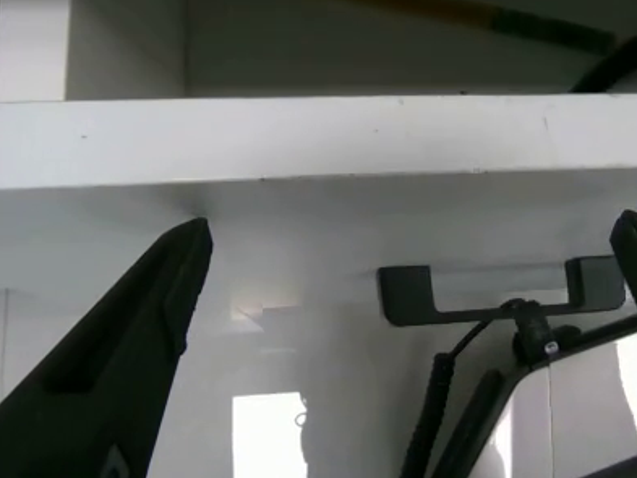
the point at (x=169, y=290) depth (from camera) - 11 cm
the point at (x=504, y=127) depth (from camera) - 11 cm
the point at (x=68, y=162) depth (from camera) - 11 cm
